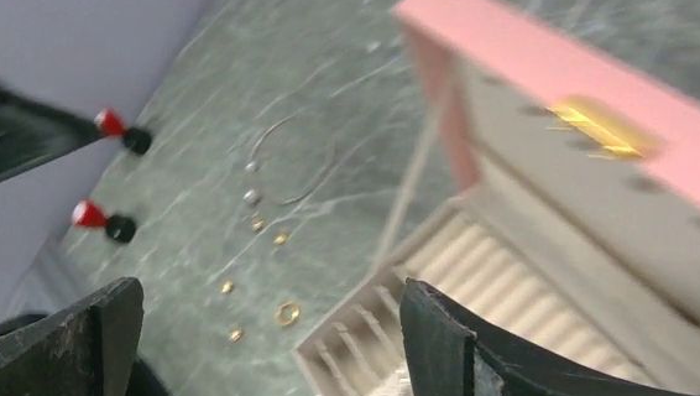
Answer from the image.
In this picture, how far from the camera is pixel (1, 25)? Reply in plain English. Measured from the camera, pixel (1, 25) is 62.3 centimeters away.
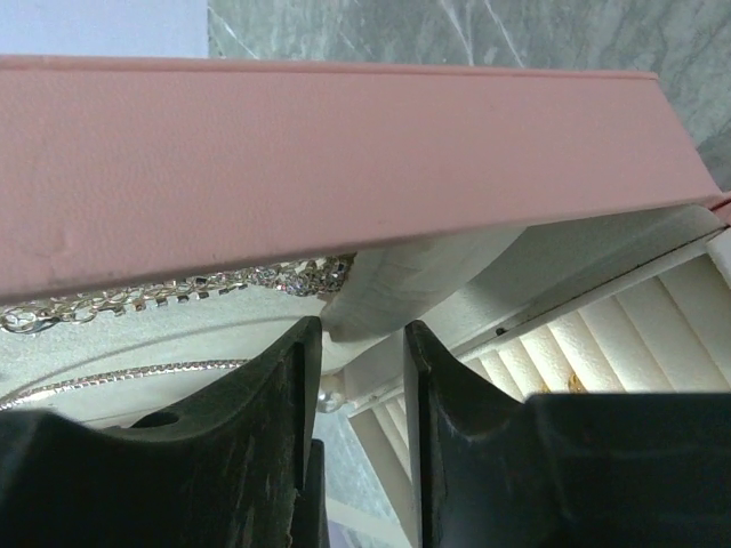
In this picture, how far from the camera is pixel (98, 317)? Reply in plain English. Measured from the camera, pixel (98, 317) is 10.6 centimeters away.
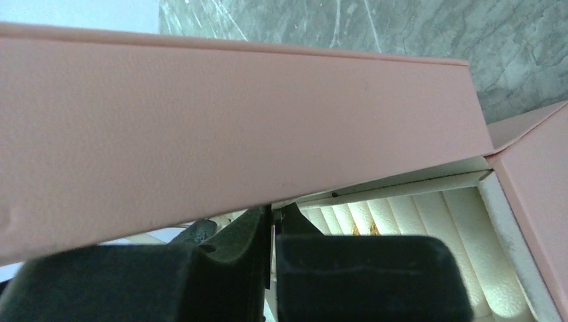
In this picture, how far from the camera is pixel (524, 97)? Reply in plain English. Measured from the camera, pixel (524, 97) is 13.6 centimeters away.
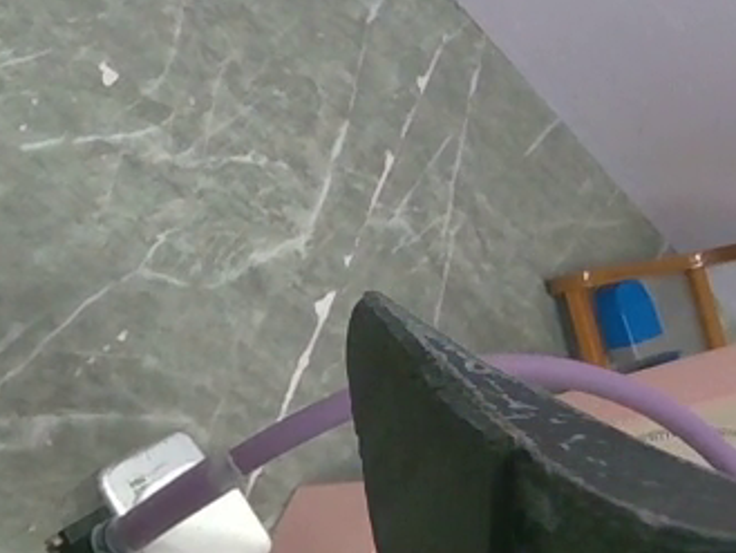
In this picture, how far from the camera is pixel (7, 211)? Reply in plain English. Measured from the camera, pixel (7, 211) is 42.4 centimeters away.
